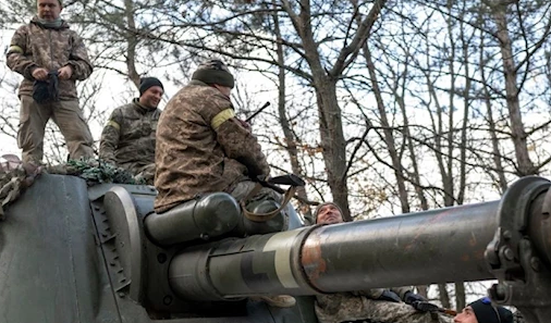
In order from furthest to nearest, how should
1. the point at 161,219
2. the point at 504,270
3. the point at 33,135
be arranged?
the point at 33,135 > the point at 161,219 > the point at 504,270

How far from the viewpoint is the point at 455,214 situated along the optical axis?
3286 millimetres

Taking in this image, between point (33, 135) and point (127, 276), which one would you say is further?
point (33, 135)

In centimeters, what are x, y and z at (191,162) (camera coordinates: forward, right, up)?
(514, -46, -1)

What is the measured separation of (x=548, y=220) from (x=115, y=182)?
11.7 ft

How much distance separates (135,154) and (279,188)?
3.27 meters

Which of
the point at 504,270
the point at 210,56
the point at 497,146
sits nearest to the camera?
the point at 504,270

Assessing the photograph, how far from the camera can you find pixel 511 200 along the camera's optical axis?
3.02 m

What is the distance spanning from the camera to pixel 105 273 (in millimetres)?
5255

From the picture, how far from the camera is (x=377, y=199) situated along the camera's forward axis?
60.6 feet

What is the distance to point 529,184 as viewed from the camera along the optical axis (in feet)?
10.1

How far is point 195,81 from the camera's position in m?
5.41

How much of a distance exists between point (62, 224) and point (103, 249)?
274 mm

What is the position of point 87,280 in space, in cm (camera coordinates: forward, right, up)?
(517, -103, -65)

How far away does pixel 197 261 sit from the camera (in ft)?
16.3

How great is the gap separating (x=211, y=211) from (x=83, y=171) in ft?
4.70

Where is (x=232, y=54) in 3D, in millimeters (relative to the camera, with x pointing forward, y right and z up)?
(11918, -545, 1353)

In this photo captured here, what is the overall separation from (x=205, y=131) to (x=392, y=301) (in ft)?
5.64

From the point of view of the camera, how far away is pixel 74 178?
5.67m

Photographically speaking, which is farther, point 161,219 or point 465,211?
point 161,219

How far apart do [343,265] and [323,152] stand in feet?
26.5

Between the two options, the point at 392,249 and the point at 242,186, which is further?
the point at 242,186

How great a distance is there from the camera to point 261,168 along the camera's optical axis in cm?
528
